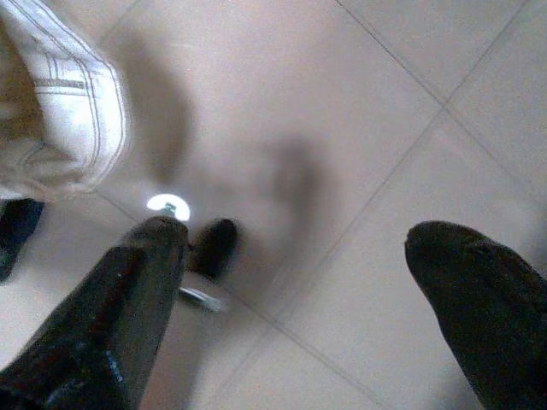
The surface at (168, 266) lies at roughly 8.4 cm from the camera.
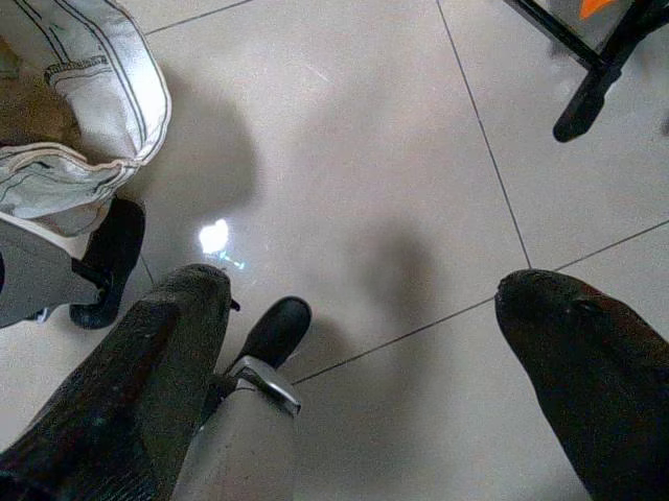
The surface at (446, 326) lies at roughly 64.7 cm from the camera.
